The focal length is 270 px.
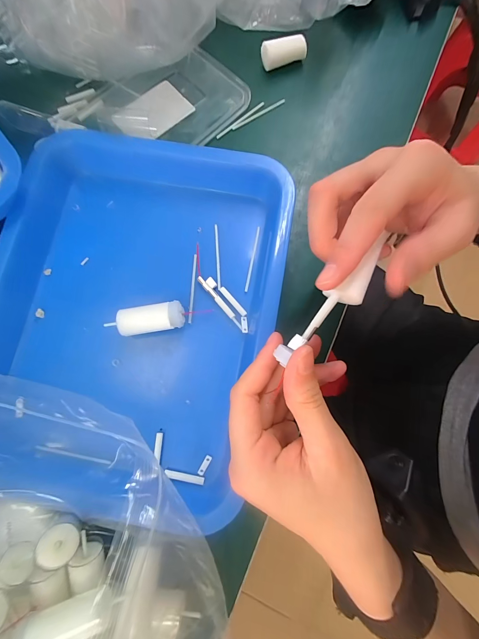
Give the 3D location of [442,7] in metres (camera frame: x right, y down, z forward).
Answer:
(0.216, -0.330, 0.288)

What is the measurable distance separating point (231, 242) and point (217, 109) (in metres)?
0.143

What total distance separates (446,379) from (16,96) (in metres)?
0.555

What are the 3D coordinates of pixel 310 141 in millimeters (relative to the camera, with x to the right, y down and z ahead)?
(69, -171, 263)

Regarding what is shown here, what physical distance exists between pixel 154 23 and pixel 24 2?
0.107 meters

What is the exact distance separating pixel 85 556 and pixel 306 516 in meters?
0.151

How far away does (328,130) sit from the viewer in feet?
0.873

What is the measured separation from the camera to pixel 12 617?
15.7 centimetres

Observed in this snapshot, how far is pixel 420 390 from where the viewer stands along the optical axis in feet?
0.973

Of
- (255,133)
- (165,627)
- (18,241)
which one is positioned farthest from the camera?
(255,133)

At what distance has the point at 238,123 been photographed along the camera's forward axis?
0.269 m

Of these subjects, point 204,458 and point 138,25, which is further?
point 138,25

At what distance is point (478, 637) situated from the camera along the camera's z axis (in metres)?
0.190

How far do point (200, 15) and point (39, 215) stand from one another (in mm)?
236

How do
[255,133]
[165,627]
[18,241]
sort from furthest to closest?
1. [255,133]
2. [18,241]
3. [165,627]

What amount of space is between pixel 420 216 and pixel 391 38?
28.2 cm

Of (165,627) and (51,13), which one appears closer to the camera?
(165,627)

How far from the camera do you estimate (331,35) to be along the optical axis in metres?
0.284

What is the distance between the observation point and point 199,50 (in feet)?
0.938

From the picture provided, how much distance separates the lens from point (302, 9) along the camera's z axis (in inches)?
10.51

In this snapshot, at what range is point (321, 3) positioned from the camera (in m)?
0.257

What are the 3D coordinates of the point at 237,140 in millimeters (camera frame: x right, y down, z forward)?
(-2, -174, 268)

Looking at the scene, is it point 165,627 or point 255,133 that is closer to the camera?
point 165,627
